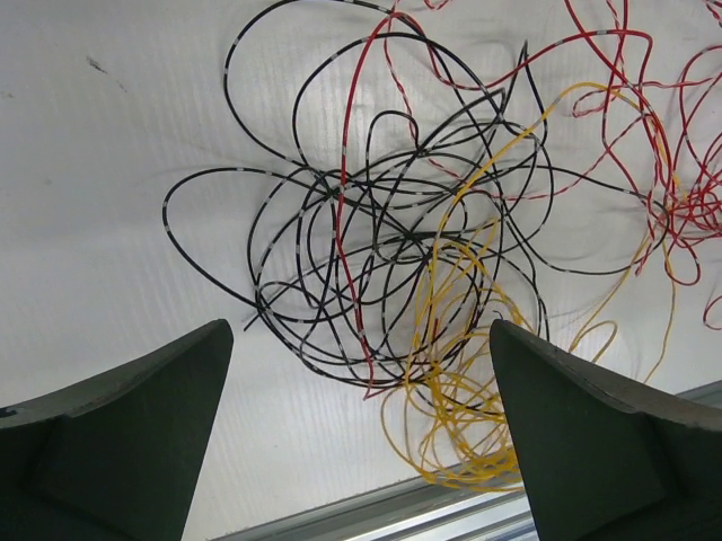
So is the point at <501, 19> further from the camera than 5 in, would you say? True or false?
true
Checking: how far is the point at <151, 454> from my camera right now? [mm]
The camera is 96 mm from the point at <151, 454>.
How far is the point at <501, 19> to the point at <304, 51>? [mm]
Close to 97 mm.
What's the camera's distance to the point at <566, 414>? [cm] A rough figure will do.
Estimated at 9 cm.
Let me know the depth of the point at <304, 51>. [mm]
188 mm, roughly.
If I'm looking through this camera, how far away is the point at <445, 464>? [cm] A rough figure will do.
Depth: 32 cm.
